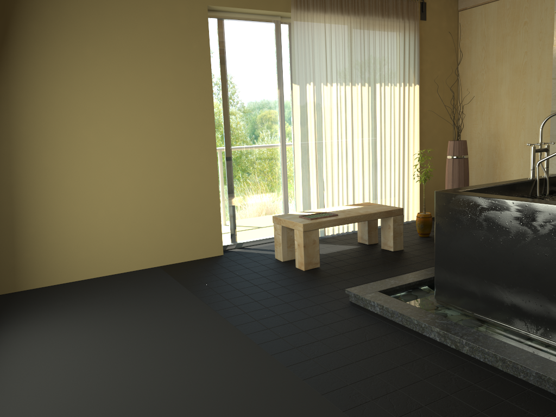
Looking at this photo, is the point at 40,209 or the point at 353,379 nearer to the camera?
the point at 353,379

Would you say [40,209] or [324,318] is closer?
[324,318]

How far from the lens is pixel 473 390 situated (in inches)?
83.3

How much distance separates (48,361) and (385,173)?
13.2 ft

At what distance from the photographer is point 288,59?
503 cm

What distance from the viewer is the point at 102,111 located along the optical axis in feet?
13.1

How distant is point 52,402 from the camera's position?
2184mm

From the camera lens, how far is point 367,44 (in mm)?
5216

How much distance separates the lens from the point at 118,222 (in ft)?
13.6

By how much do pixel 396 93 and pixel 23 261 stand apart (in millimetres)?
4119

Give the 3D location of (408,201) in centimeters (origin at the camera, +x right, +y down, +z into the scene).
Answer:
(156, 0, 576)

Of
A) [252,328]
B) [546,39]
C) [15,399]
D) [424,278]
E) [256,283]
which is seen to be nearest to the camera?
[15,399]

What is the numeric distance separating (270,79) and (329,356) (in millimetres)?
3195

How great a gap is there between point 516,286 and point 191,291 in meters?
2.21

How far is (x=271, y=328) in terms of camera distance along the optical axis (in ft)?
9.43

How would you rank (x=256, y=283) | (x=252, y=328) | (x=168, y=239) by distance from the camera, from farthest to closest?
(x=168, y=239) → (x=256, y=283) → (x=252, y=328)

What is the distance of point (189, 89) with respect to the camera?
434 centimetres

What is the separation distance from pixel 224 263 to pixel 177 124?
4.33ft

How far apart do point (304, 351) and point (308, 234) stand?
1524mm

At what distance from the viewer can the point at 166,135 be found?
4.28 metres

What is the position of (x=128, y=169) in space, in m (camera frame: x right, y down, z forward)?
(-1.28, -0.28, 4.15)

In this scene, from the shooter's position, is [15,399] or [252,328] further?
[252,328]

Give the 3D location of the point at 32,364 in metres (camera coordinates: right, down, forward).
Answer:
(-1.31, 0.87, 2.57)
